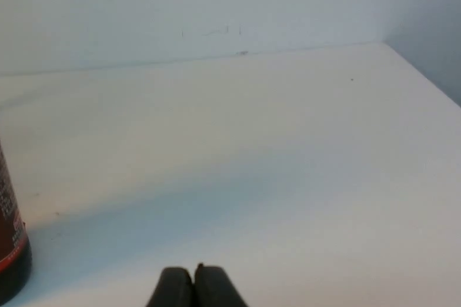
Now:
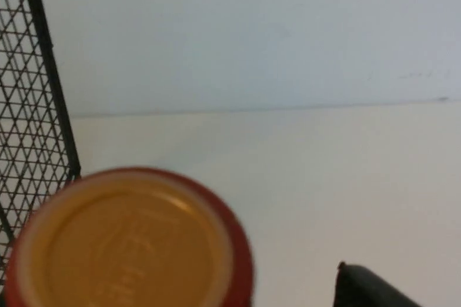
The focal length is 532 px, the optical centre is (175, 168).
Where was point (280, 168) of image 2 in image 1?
[108, 95]
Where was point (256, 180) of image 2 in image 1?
[87, 102]
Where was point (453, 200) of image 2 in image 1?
[235, 99]
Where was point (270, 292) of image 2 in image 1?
[83, 156]
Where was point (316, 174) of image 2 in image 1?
[135, 96]
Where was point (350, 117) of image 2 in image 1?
[169, 65]
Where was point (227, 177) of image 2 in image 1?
[65, 103]
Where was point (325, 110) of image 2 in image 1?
[151, 63]
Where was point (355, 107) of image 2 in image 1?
[174, 60]
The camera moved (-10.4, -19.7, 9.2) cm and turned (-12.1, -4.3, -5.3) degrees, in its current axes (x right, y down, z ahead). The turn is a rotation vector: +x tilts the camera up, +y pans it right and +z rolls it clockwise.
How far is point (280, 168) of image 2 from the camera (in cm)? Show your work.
Match in image 1: (108, 95)
Lens distortion: small
Without the rotation = (108, 95) rotated by (12.1, 4.3, 5.3) degrees = (159, -28)
Shift in y = -28 - 168 = -196 px
Pixels from centre = -28 - 168 = -196 px
Depth = (focal length * move down - pixels from centre * move ahead) / shift = (532 * (-19.7) - (-196) * 9.2) / (-196) = (-10480.4 - (-1803.2)) / (-196) = -8677.2 / (-196) = 44.3 cm
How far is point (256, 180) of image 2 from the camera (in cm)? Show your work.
Match in image 1: (87, 102)
Lens distortion: small
Without the rotation = (87, 102) rotated by (12.1, 4.3, 5.3) degrees = (136, -22)
Shift in y = -22 - 180 = -202 px
Pixels from centre = -22 - 168 = -190 px
Depth = (focal length * move down - pixels from centre * move ahead) / shift = (532 * (-19.7) - (-190) * 9.2) / (-202) = (-10480.4 - (-1748)) / (-202) = -8732.4 / (-202) = 43.2 cm
